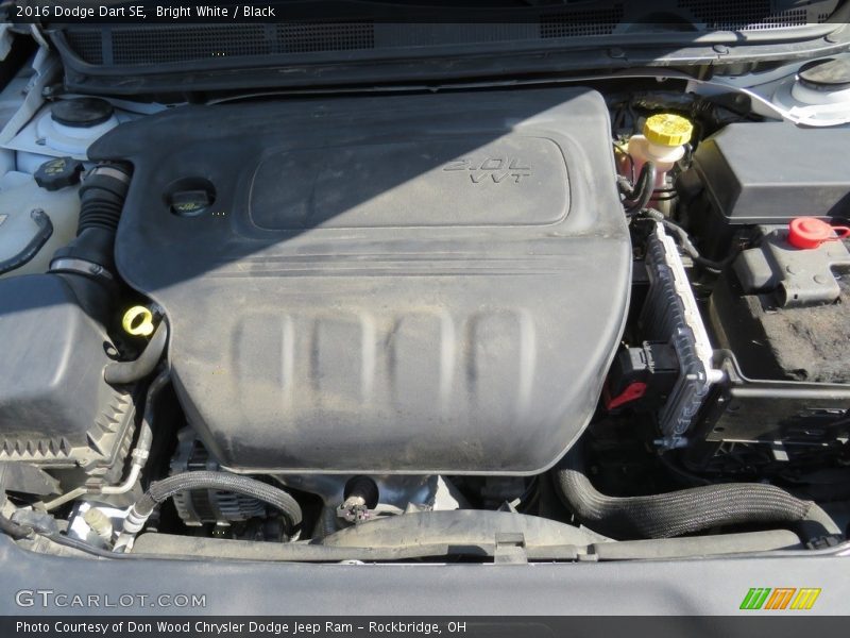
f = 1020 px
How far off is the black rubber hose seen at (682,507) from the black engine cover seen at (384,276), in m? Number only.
0.388
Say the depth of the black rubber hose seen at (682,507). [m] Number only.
1.043
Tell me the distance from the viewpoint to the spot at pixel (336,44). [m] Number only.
1.282
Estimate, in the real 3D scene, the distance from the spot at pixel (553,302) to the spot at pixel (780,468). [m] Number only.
0.327
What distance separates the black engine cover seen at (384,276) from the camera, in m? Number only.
1.056
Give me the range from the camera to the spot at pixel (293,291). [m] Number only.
1.054
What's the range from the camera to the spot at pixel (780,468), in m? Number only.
1.113
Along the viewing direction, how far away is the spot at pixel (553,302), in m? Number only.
1.028
